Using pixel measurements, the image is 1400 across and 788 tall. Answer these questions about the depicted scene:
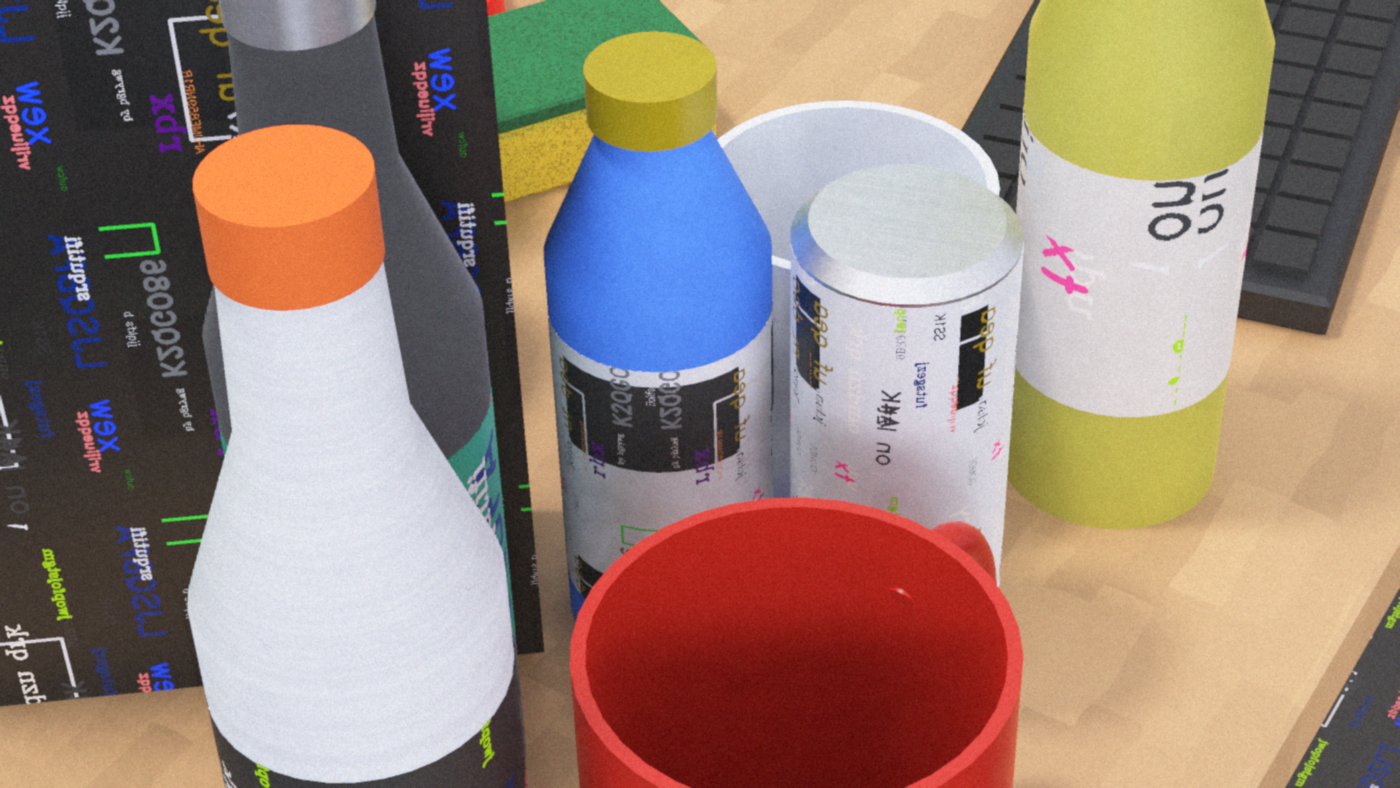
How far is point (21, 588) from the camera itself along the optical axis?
0.616 meters

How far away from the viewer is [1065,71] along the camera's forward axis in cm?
60.5

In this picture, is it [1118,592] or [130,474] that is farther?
[1118,592]

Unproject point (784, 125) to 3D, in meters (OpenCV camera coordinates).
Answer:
(0.023, -0.072, 0.668)

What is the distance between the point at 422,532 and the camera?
0.449 m

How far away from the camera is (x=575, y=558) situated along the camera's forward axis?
2.102 ft

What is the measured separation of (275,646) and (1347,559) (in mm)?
335

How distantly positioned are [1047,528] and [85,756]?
0.261m

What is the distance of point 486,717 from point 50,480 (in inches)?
6.71

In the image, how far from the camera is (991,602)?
0.503 meters

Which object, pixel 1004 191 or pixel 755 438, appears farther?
pixel 1004 191

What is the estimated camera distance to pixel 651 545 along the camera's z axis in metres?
0.518

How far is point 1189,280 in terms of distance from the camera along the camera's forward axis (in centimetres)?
63.2

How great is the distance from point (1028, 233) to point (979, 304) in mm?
95

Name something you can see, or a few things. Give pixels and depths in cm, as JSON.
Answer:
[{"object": "bottle", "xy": [656, 310], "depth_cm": 57.3}, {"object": "mug", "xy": [798, 655], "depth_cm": 55.4}]

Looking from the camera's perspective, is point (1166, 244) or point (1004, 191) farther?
point (1004, 191)

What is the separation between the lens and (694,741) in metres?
0.563

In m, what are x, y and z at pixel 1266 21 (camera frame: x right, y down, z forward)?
(0.138, -0.090, 0.608)
